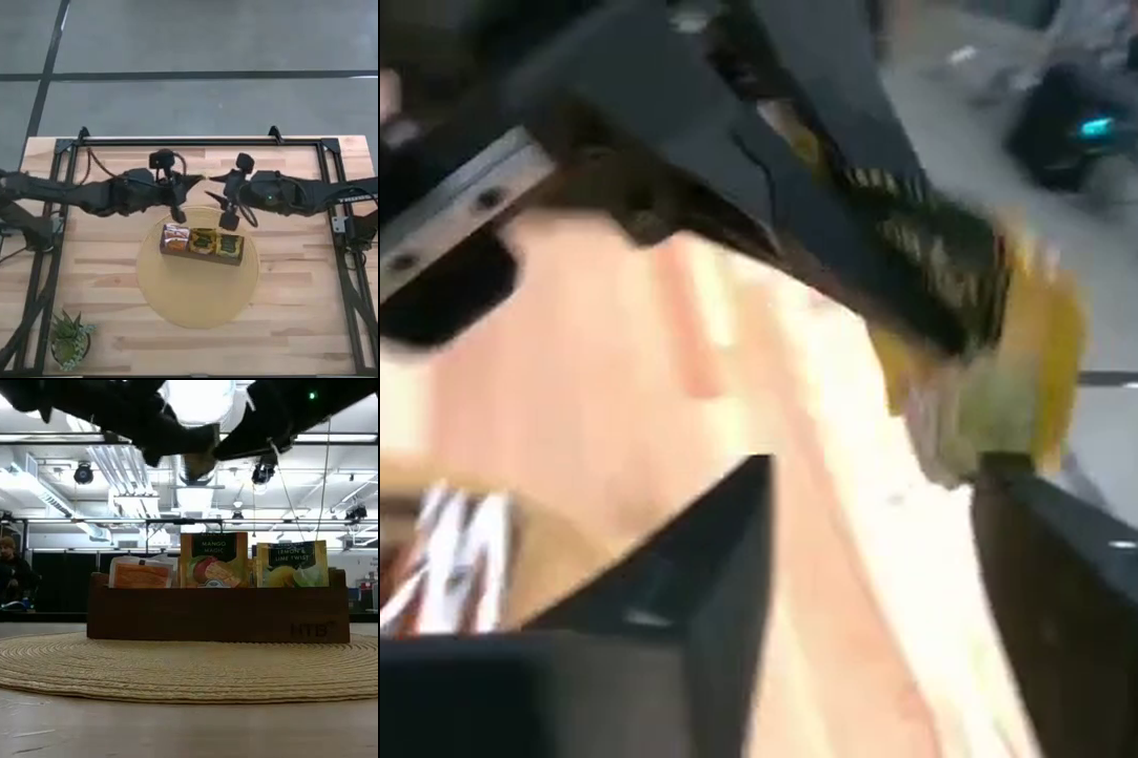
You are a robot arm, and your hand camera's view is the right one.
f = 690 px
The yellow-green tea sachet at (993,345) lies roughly 2.8 centimetres from the fingertips.
